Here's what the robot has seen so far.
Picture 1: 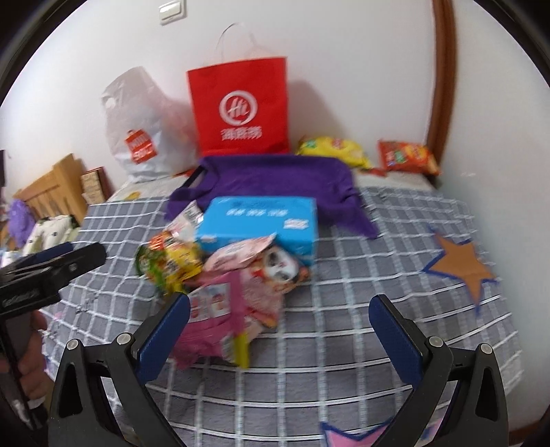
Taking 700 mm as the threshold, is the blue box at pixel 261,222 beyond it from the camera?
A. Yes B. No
B

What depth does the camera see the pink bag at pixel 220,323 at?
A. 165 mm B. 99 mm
A

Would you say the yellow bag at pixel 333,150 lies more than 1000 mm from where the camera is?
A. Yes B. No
B

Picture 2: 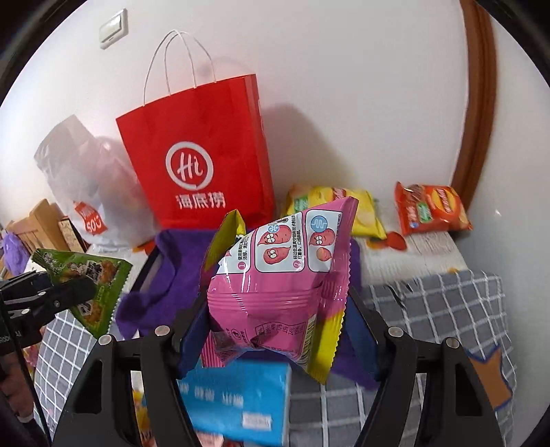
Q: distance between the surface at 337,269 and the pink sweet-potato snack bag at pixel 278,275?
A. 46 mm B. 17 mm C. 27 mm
C

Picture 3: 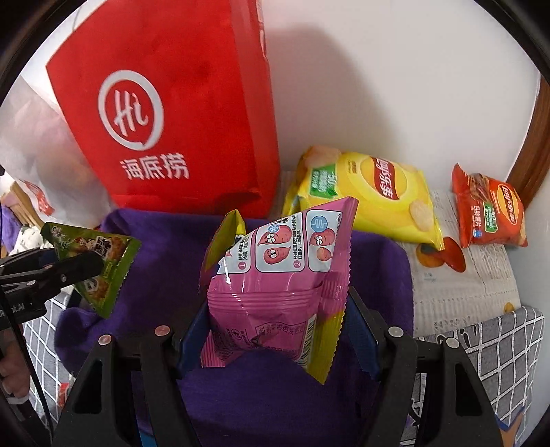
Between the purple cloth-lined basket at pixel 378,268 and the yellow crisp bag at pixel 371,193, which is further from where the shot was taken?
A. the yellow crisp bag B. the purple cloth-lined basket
A

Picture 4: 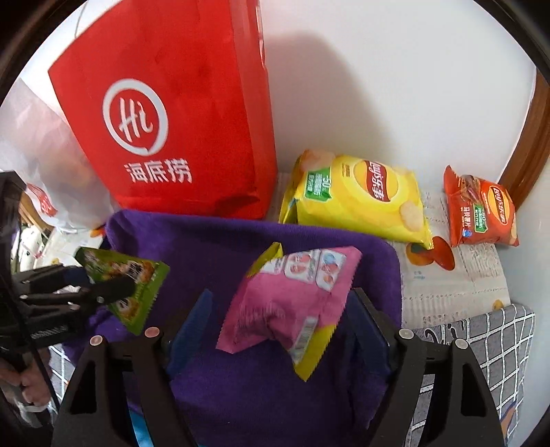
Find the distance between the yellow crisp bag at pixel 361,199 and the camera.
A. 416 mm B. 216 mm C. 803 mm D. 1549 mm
B

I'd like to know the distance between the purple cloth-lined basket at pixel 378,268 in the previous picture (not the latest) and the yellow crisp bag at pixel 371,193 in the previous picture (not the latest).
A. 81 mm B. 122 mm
A

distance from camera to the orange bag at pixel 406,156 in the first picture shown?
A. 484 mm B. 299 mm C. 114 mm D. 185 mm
A

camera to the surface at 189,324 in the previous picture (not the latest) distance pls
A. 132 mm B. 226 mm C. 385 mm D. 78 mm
D

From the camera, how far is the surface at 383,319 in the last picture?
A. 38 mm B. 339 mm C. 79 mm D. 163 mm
C

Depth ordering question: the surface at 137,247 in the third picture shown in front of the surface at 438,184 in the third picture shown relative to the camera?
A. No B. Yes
B

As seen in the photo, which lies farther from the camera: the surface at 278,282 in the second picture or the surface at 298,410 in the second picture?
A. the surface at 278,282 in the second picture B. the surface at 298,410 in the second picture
B

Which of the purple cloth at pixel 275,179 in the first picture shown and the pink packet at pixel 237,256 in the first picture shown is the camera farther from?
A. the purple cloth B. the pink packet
A

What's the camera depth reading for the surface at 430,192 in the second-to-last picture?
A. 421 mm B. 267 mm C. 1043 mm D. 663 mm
B

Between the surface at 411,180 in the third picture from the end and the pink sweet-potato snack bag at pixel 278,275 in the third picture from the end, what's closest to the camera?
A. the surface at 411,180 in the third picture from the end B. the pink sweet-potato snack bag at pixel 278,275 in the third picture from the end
B

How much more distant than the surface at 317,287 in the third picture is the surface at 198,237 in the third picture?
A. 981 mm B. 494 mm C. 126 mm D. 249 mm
C

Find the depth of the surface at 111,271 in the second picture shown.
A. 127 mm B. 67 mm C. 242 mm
A

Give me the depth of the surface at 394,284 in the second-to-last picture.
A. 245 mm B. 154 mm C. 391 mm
B

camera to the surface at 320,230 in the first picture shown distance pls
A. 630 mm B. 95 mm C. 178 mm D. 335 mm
D

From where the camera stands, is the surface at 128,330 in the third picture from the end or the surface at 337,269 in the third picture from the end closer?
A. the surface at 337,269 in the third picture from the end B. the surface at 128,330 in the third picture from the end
A

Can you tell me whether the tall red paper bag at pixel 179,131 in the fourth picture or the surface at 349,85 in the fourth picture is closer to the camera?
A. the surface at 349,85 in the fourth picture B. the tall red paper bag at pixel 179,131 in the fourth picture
B

